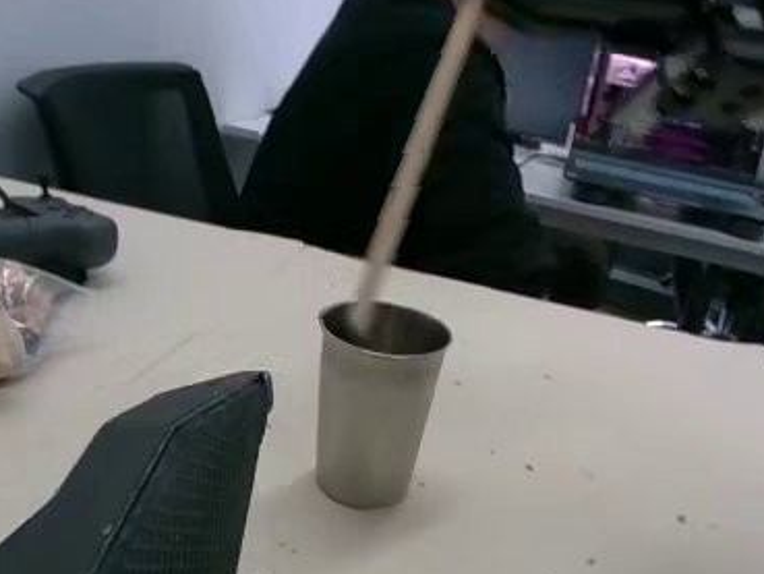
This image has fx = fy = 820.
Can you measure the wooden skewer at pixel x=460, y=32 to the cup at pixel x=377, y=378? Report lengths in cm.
The real-world distance between the wooden skewer at pixel x=460, y=32 and the cup at pixel x=377, y=378 is approximately 16.2 cm.

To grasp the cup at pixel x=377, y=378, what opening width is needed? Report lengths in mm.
The cup at pixel x=377, y=378 is approximately 49 mm in width.

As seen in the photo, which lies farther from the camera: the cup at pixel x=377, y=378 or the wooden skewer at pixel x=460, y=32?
Between the cup at pixel x=377, y=378 and the wooden skewer at pixel x=460, y=32, the object deeper in the scene is the cup.

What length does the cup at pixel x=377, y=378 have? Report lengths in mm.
Measured along its longest side, the cup at pixel x=377, y=378 is about 99 mm.

